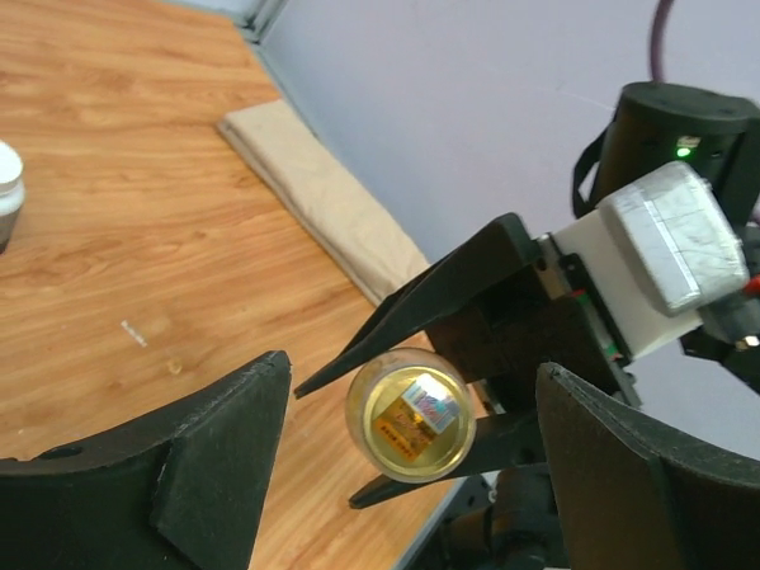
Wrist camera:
Q1. Please say distance from gripper finger tip until the white-capped bottle @ (13, 191). Report lengths in centimeters. Roughly is fine.
A1. Roughly 32 centimeters

